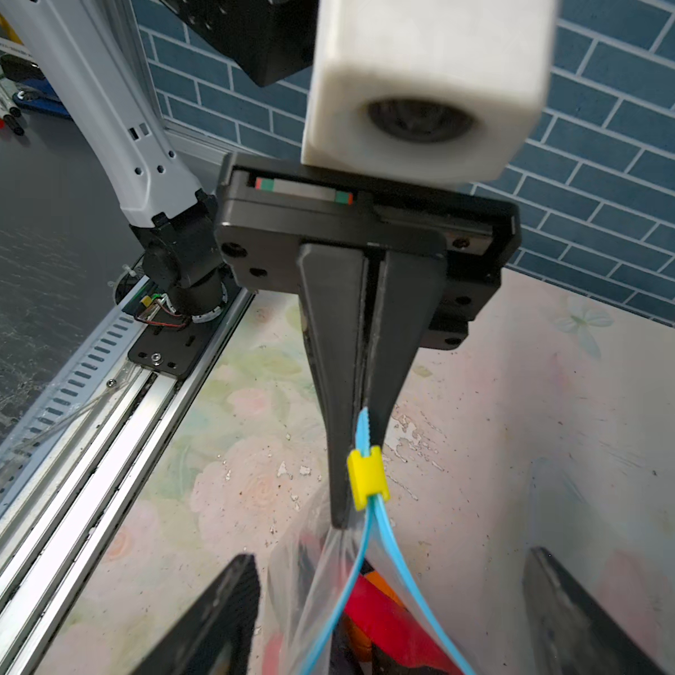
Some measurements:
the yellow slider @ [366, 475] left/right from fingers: Left: 0.3 centimeters.
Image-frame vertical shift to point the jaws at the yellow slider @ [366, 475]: Up.
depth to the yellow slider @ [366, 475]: 9.5 centimeters.
